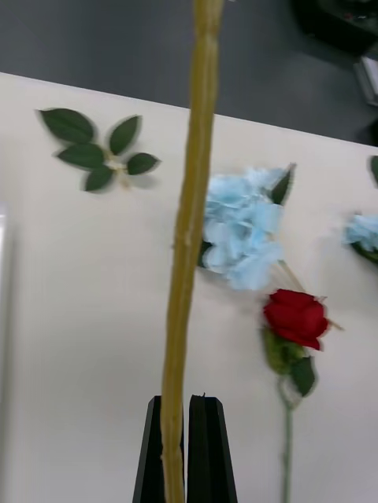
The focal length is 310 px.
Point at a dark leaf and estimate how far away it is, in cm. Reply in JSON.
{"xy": [138, 163], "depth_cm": 38.5}
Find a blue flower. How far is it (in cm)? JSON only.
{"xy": [365, 231], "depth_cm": 50.6}
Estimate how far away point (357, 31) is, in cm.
232.6
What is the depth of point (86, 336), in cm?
31.6
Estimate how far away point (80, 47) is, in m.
1.311
